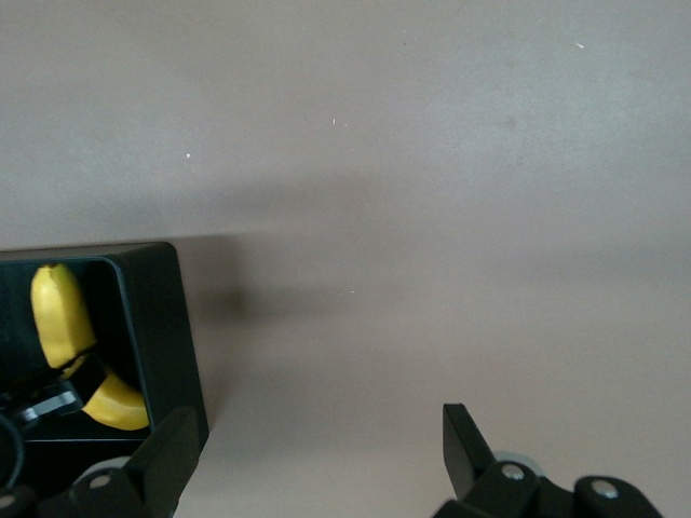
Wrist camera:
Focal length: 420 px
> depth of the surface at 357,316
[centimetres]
40.5 cm, roughly.
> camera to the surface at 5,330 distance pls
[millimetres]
About 447 mm from the camera.
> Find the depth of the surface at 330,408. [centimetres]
Roughly 43.3 cm.
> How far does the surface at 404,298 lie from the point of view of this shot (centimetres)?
It's 39.6 cm away.
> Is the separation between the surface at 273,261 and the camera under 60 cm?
Yes
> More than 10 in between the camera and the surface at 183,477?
No
